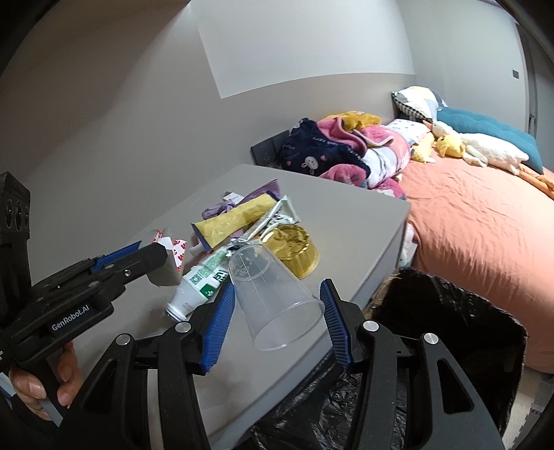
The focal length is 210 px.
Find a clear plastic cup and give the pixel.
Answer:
(274, 298)

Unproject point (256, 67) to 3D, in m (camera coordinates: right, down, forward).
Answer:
(-0.065, -0.519, 0.517)

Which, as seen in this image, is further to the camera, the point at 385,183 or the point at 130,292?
the point at 385,183

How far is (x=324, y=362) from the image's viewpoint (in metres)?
0.25

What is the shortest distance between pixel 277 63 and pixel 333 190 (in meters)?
0.54

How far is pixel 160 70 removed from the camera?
1.137 feet

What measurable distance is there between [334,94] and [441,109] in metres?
1.22

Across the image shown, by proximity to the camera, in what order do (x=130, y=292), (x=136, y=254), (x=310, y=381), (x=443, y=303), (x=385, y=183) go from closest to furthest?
1. (x=136, y=254)
2. (x=310, y=381)
3. (x=443, y=303)
4. (x=130, y=292)
5. (x=385, y=183)

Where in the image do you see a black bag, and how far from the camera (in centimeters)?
(447, 332), 26.6 centimeters

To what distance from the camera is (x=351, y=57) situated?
30.80 inches

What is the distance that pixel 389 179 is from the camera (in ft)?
2.27

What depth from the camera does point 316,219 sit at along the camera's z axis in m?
0.34

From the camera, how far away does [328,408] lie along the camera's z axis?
0.33 metres

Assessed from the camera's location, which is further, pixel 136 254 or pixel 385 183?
pixel 385 183

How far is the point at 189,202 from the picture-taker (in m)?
0.52

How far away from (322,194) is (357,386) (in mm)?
414

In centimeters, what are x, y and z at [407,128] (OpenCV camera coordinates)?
(85.8, -69.3, 109.2)

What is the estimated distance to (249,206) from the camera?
0.991ft

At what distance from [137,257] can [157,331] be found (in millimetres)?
184
